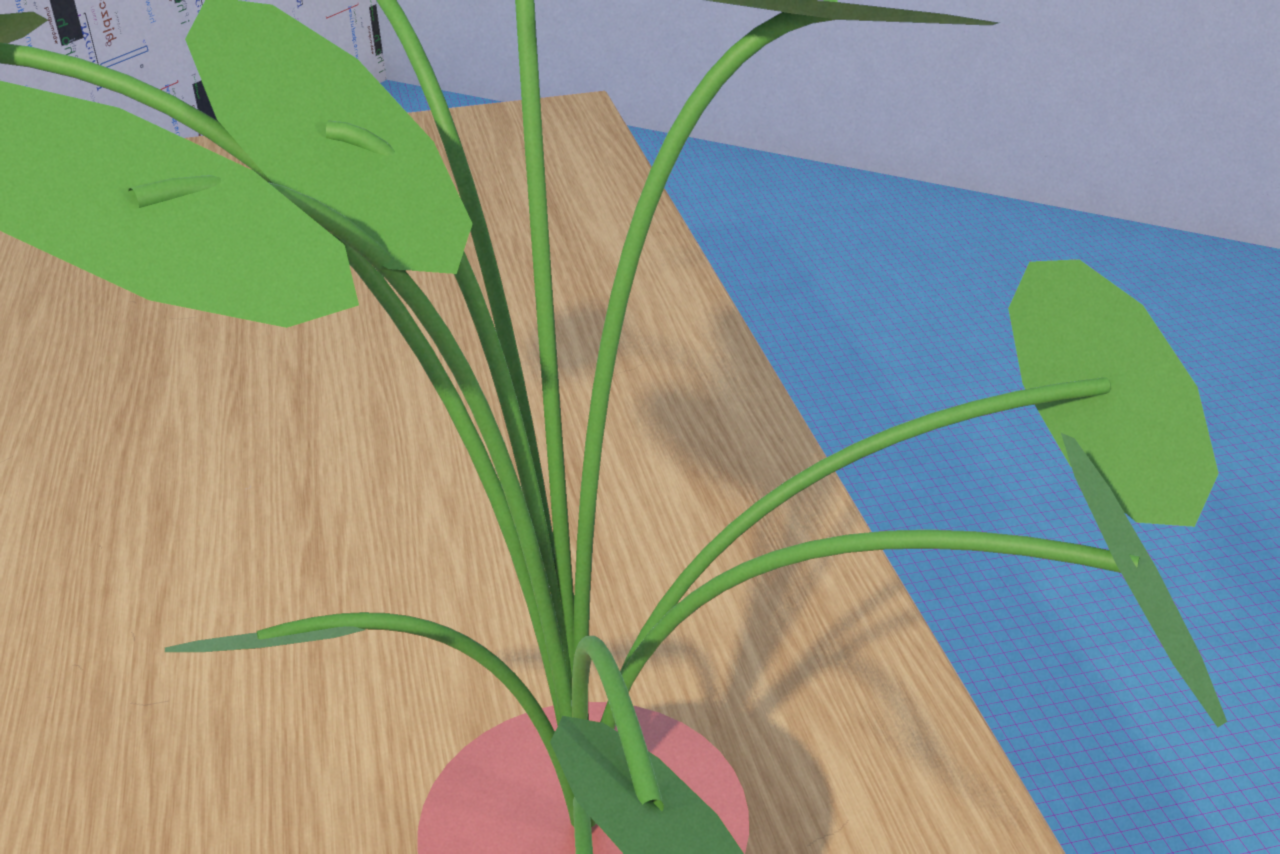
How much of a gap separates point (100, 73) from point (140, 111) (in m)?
2.654

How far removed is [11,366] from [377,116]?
1.852ft

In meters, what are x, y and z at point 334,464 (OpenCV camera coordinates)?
(-0.147, 0.018, 0.678)

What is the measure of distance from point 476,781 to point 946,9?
2.392 meters

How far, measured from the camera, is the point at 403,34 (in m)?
0.309

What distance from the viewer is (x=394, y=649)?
568 mm

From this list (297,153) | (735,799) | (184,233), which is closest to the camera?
(184,233)

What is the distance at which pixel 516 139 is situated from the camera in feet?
3.323

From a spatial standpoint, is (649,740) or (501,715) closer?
(649,740)

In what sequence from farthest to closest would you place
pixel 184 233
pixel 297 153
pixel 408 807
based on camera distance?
pixel 408 807, pixel 297 153, pixel 184 233

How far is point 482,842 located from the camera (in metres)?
0.382

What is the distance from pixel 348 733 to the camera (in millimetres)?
530

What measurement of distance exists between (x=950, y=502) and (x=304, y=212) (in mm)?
1714

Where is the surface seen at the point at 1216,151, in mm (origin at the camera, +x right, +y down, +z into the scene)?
(994, -475, 2432)

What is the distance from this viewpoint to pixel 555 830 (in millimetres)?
384

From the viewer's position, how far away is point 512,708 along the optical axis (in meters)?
0.538

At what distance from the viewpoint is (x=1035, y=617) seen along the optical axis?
1686mm

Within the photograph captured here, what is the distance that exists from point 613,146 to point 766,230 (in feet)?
5.307

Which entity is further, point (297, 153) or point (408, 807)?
point (408, 807)

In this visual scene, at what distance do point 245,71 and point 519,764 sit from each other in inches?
8.41

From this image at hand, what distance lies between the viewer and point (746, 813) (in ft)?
1.270

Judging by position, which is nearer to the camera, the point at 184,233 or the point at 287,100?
the point at 184,233

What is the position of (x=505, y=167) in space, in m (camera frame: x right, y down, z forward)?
(-0.093, -0.179, 0.971)
